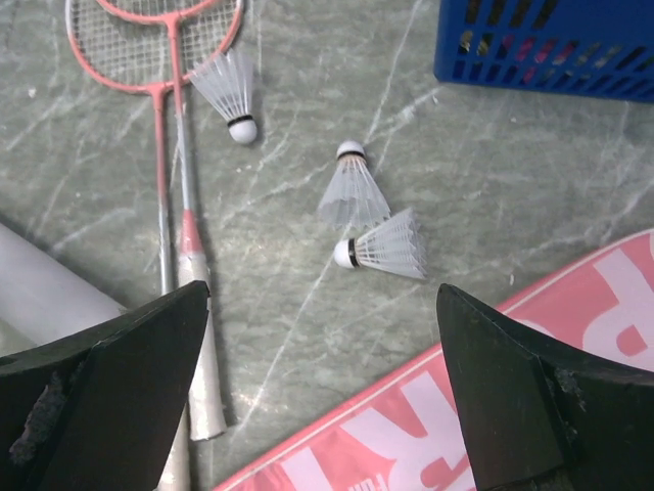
If you cropped rows off the bottom of the photo one at a time, which of the white tube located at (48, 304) or the white shuttlecock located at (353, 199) would disappear first?
The white tube.

In a mirror-image copy of this picture, where would the white shuttlecock be relative to the white tube: right or left?
Left.

If the picture were reflected across its vertical centre line, is the white shuttlecock then to the left or right of the white tube?
Left.

